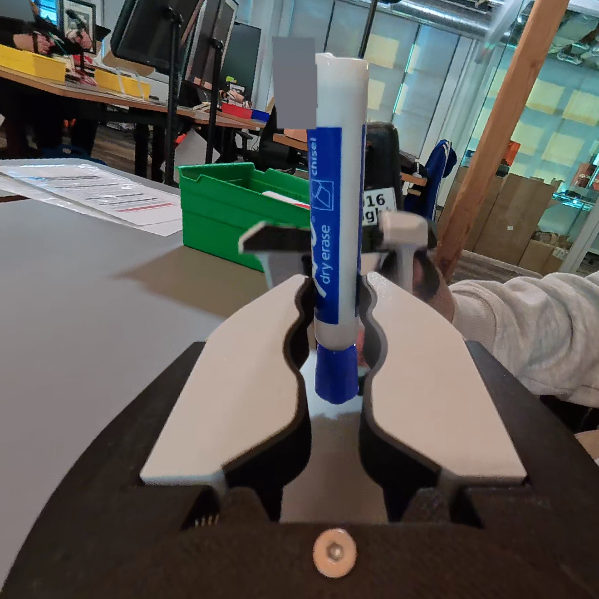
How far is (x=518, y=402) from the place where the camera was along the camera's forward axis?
0.071 meters

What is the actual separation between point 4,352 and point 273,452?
288 mm

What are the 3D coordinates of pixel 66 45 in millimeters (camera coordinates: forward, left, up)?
(2659, 1490, 1669)

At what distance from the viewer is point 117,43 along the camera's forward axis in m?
1.005

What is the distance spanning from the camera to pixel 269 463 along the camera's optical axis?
0.069 meters

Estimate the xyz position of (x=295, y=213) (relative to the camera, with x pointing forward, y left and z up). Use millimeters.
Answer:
(442, -1, 100)

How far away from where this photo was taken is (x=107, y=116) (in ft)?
7.578

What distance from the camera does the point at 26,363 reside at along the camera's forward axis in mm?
274

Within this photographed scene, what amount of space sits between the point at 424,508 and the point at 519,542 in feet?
0.047

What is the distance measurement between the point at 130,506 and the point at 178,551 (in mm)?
15

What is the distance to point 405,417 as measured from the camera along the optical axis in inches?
2.79

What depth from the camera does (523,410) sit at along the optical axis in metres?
0.069

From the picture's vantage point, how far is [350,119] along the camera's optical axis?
0.104 meters

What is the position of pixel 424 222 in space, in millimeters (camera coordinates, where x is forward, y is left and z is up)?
(188, -69, 40)

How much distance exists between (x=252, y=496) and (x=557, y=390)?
38.1cm

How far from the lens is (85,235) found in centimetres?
48.3

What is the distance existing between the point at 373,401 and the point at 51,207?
1.947ft

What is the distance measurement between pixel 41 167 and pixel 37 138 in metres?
2.280
